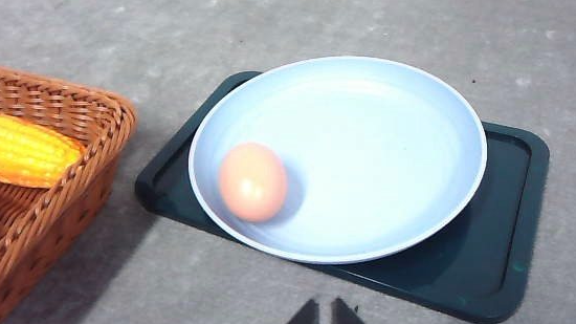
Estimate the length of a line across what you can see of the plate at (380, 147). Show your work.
Actual size ≈ 19.2 cm
Edges: (189, 160), (485, 160)
Apparent size = 485 - 189 = 296 px
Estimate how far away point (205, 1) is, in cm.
52.3
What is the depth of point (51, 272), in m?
0.299
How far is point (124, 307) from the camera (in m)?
0.281
